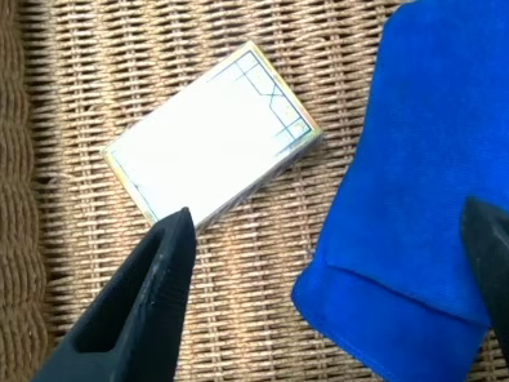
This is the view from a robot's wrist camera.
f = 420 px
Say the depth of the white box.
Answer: Roughly 21.2 centimeters from the viewpoint.
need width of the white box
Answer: It's about 6.4 centimeters across.
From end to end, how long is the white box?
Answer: close to 9.7 centimeters
